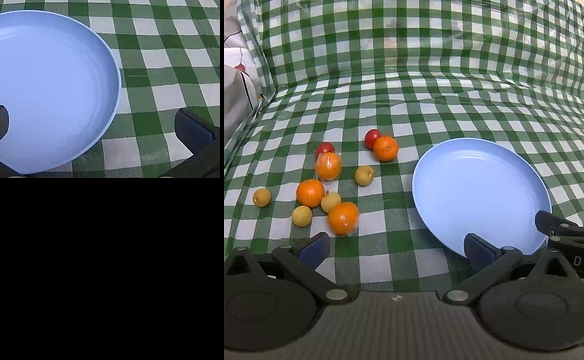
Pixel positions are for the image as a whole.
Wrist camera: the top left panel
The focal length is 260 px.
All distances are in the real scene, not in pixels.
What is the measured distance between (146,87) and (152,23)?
114mm

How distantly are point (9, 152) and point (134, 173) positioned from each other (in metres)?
0.11

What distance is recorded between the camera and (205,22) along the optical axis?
1.193 feet

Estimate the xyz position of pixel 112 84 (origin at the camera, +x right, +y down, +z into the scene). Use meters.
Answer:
(0.002, -0.004, 0.256)

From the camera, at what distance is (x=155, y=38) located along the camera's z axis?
33.5cm

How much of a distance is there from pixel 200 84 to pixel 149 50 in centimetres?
7.9

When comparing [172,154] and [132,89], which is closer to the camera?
[172,154]

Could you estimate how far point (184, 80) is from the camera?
0.970 feet

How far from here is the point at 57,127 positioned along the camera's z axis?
0.24m

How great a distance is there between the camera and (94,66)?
278 millimetres

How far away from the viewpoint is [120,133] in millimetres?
247

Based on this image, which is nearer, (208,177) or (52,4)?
(208,177)

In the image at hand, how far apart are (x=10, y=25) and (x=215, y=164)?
0.28 meters

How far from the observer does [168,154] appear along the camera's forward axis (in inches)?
9.29

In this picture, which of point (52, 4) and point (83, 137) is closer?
point (83, 137)

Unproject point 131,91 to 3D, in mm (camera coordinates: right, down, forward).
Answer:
(23, 3, 278)

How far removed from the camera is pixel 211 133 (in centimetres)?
9.7
